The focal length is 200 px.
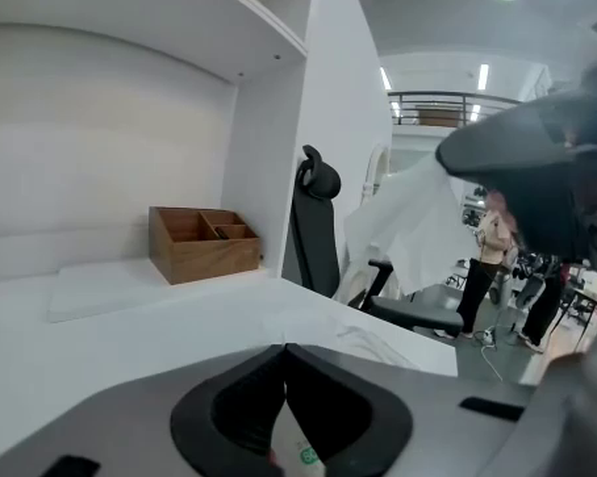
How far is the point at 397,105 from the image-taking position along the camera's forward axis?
11.321ft

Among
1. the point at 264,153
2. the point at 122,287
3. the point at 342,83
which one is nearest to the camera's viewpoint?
the point at 122,287

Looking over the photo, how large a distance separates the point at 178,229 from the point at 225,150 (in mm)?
274

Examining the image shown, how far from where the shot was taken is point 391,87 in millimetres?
3435

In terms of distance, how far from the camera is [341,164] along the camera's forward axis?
3.630 feet

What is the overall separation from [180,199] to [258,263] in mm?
255

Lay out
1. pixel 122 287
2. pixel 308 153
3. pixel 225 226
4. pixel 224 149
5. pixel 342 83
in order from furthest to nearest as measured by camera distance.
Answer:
pixel 342 83 > pixel 308 153 > pixel 224 149 > pixel 225 226 > pixel 122 287

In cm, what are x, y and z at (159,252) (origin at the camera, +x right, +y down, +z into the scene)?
(-24.8, 2.3, 30.7)

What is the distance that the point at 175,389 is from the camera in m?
0.13

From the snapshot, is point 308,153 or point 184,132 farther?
point 308,153

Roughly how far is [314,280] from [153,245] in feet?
1.53

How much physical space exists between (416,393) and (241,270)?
0.35 metres

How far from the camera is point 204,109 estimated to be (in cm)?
43.4

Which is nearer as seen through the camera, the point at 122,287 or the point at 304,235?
the point at 122,287

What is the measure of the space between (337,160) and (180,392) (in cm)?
113.1

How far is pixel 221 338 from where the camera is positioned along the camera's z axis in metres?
0.21

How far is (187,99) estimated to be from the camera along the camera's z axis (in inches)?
15.37

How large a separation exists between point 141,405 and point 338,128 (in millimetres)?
1214

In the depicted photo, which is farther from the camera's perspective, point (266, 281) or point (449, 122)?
point (449, 122)

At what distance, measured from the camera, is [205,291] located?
298 mm

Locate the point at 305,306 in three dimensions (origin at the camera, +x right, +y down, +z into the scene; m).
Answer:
(0.013, 0.118, 0.329)

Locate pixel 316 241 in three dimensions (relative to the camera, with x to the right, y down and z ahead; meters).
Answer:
(0.064, 0.009, 0.706)

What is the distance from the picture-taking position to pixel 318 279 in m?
0.67
